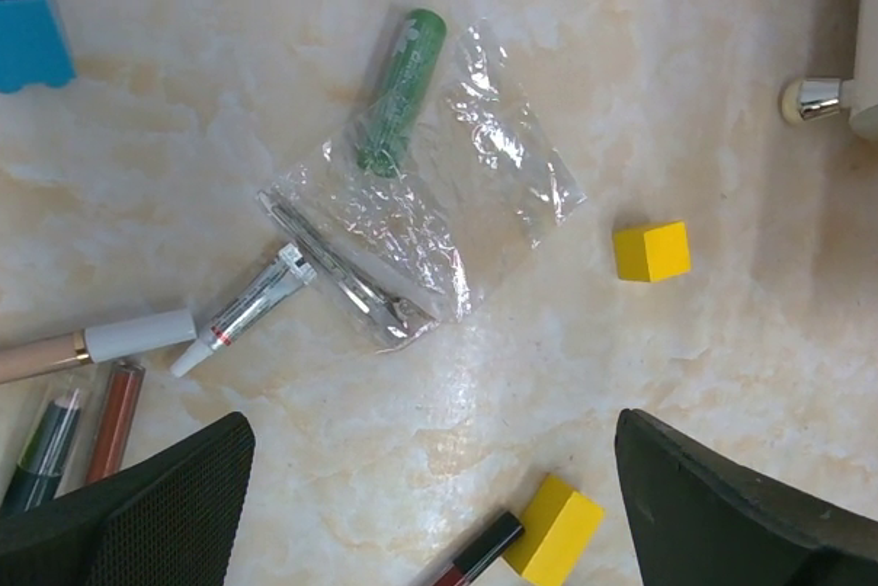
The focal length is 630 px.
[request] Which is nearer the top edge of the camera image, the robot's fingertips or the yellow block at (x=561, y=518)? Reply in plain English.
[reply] The robot's fingertips are nearer the top of the camera image than the yellow block at (x=561, y=518).
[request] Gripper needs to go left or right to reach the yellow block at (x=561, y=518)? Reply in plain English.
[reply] Right for the yellow block at (x=561, y=518).
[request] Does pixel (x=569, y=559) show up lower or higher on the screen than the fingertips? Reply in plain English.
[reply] Pixel (x=569, y=559) is lower in the picture.
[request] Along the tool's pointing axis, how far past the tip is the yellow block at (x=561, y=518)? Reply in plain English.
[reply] 5.2 cm more.
